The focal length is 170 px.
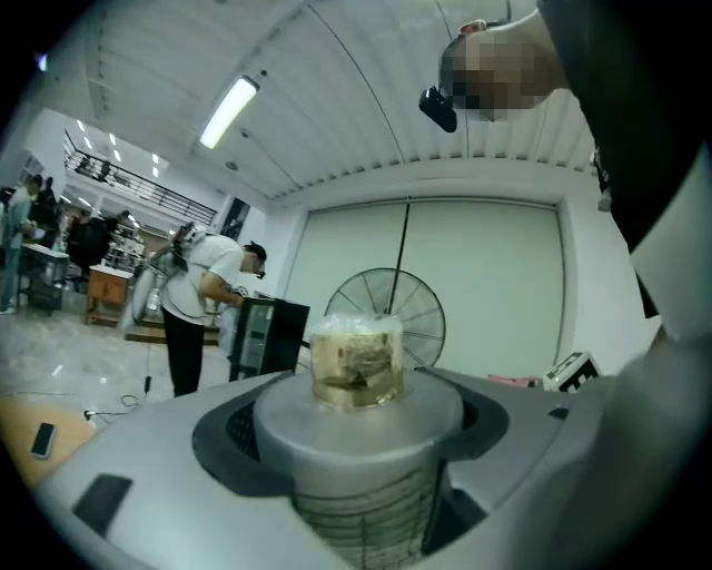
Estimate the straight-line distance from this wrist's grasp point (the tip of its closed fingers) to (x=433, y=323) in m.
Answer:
0.958

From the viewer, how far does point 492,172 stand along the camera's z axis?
132.8 centimetres

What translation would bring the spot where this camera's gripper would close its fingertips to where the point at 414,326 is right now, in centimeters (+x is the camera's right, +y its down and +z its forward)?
(35.9, 21.1, 88.8)

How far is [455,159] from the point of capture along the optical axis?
1.518m

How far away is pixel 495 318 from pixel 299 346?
1.974 metres

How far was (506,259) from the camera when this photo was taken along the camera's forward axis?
4.576ft

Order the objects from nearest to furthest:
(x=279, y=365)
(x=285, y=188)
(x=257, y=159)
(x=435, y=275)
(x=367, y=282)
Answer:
(x=367, y=282), (x=279, y=365), (x=435, y=275), (x=257, y=159), (x=285, y=188)

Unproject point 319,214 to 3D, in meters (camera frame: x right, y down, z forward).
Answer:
(-0.651, -1.279, 2.886)

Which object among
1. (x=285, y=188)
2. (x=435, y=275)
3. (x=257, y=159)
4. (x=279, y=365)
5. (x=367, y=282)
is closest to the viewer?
(x=367, y=282)

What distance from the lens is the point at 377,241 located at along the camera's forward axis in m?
2.178

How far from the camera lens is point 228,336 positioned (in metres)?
2.153

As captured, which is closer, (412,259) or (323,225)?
(412,259)

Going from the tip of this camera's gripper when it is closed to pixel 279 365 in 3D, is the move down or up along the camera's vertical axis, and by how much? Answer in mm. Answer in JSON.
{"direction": "down", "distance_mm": 703}

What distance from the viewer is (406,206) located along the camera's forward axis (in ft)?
6.801

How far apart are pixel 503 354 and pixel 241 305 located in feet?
7.361

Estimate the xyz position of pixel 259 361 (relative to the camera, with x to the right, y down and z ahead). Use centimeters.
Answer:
(-81.2, 65.2, 123.6)

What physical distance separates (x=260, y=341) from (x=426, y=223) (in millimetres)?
2142

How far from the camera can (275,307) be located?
1301 millimetres

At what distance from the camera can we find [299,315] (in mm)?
1537

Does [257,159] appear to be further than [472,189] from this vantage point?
Yes

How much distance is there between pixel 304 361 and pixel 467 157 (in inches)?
126.10

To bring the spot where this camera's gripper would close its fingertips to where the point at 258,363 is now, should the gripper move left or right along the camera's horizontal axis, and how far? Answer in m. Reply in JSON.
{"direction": "left", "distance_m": 0.832}

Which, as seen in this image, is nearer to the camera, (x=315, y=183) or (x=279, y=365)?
(x=279, y=365)

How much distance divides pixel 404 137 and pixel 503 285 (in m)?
1.897

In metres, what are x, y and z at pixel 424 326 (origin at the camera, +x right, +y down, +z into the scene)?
(0.418, 0.257, 0.961)

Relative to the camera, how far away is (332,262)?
2472mm

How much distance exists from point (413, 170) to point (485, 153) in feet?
2.884
